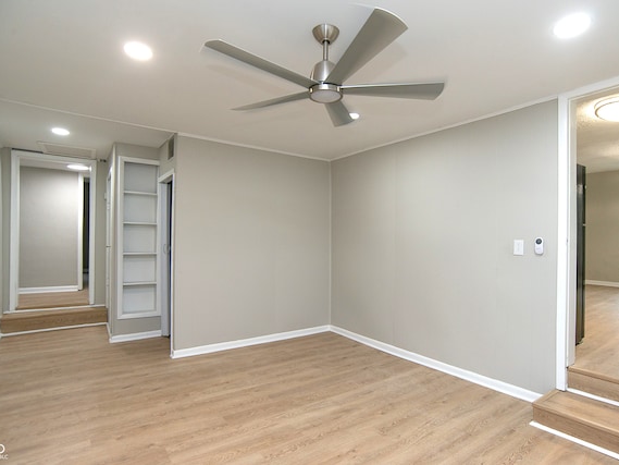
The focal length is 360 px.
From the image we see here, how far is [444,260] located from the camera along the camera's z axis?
3687 millimetres

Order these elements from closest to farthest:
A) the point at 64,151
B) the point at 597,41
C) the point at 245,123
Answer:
the point at 597,41, the point at 245,123, the point at 64,151

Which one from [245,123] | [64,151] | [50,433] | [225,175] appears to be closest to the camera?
[50,433]

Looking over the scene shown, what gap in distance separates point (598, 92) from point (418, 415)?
9.12 feet

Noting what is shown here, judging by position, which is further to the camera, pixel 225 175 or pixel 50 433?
pixel 225 175

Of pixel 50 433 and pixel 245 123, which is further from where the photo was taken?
pixel 245 123

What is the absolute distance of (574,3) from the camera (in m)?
1.69

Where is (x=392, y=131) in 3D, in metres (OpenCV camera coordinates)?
(0.90, -1.10, 3.87)

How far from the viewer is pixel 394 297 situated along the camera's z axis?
14.0 ft

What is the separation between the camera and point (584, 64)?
7.55 ft

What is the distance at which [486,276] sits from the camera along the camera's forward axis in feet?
10.8

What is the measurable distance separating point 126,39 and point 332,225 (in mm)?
3603

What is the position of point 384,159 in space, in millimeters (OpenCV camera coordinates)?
(930, -899, 4407)

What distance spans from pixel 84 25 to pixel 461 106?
278 centimetres

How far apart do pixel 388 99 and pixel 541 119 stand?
1.26 meters

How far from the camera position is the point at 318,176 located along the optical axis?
5.23 m

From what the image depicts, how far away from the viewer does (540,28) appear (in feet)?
6.27

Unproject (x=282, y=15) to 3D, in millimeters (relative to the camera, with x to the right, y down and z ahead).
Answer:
(-139, -1122, 1871)

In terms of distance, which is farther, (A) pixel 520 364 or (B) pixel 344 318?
(B) pixel 344 318

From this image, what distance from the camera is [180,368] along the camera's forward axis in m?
3.76

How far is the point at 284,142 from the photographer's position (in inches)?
174

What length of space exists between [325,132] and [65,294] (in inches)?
236

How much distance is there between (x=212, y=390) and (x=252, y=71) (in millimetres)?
2668
